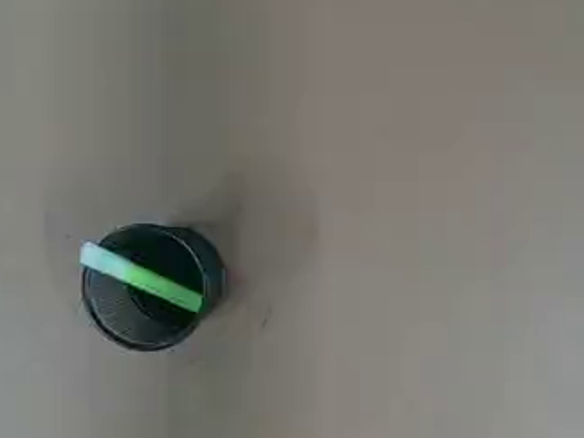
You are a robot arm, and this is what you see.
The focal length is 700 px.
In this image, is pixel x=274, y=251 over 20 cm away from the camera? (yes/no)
yes
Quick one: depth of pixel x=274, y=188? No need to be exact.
The camera is 58 cm from pixel x=274, y=188.
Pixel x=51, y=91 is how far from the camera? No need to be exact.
It's about 60 cm away.
